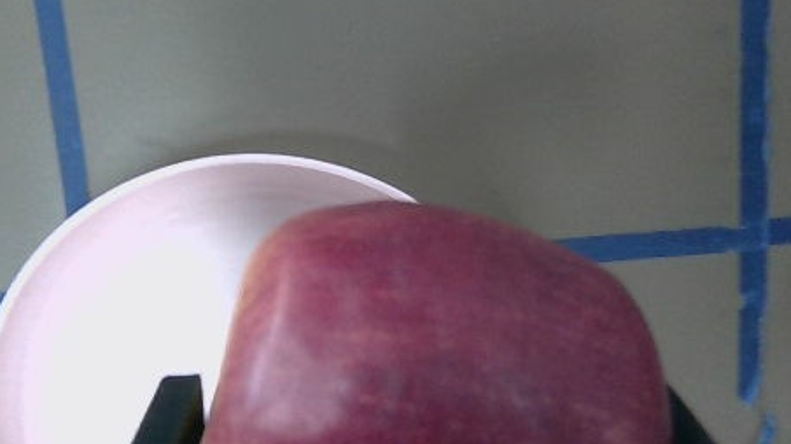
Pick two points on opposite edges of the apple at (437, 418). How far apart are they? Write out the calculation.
True size ≈ 7.0 cm
Endpoints: (209, 418), (669, 418)
Size in pixels = 669 - 209 = 460 px
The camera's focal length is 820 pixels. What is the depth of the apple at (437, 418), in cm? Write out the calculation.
Distance from the camera = focal length × true size / size in pixels = 820 × 7.0 / 460 = 12.5 cm
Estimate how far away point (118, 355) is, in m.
0.303
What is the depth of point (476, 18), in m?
0.280
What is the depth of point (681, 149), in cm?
28.4
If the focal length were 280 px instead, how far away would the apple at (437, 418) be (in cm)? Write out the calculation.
Distance from the camera = focal length × true size / size in pixels = 280 × 7.0 / 460 = 4.3 cm
